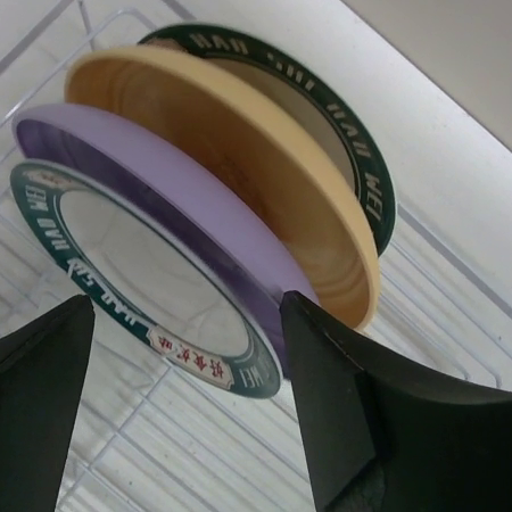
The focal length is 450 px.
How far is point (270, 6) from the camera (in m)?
0.379
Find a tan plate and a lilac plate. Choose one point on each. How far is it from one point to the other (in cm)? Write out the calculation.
Tan plate: at (171, 92), depth ≈ 21.6 cm
Lilac plate: at (115, 153), depth ≈ 15.2 cm
Offset across the image ≈ 4.5 cm
Depth offset = 21.6 - 15.2 = 6.4 cm
Straight-line distance = sqrt(offset across the image^2 + depth offset^2) = sqrt(4.5^2 + 6.4^2) = 7.8 cm
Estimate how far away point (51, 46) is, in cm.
34.7
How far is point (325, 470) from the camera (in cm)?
9.9
